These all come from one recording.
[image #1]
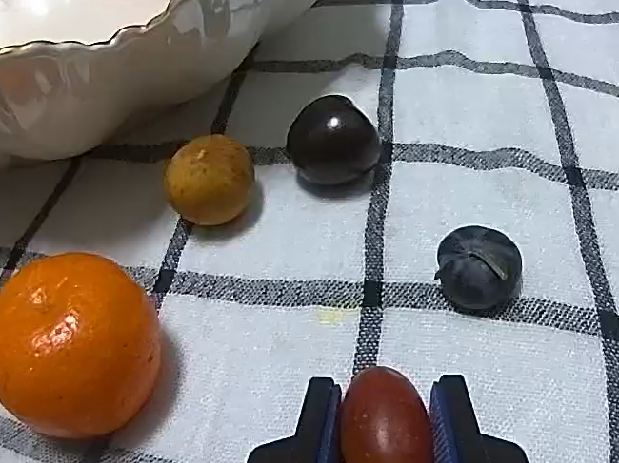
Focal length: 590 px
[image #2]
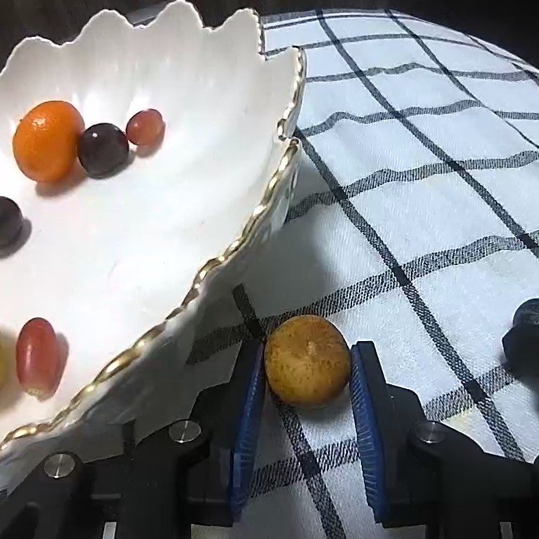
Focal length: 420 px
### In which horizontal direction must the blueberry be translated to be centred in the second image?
right

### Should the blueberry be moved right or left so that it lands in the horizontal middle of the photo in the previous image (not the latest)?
left

